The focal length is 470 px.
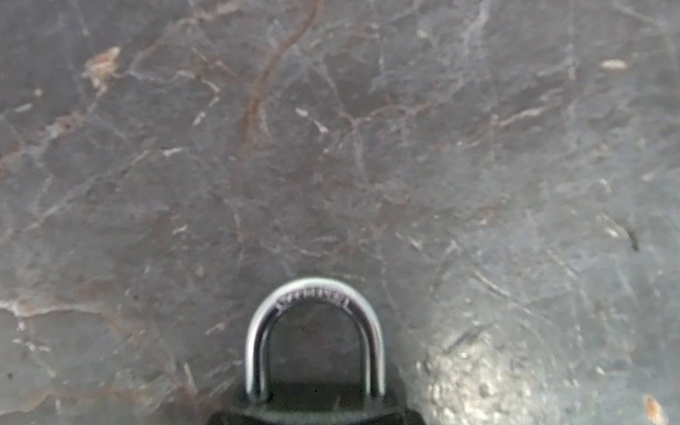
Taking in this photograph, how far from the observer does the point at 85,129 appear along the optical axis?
0.283 ft

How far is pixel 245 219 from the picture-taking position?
0.092 metres

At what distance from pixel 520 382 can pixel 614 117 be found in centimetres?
5.3

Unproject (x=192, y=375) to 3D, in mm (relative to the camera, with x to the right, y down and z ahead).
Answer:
(-31, 31, 97)

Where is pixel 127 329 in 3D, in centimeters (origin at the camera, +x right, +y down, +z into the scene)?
(-4.4, 2.2, 9.4)

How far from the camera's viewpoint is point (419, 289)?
9.7cm

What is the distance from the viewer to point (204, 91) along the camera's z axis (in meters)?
0.086

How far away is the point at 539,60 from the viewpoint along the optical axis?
9.0cm

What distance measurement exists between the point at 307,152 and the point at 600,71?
58 millimetres

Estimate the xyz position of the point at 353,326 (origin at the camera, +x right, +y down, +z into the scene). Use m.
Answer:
(0.003, 0.021, 0.097)

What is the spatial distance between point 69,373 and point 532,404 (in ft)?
0.316

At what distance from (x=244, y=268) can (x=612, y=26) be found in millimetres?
83

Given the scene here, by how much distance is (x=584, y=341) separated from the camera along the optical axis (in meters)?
0.101

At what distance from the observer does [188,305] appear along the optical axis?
0.094 metres

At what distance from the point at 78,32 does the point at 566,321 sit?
0.110 m

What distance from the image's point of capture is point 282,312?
96 millimetres

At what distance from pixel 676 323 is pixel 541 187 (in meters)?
0.039

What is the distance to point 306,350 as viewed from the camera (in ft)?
0.320
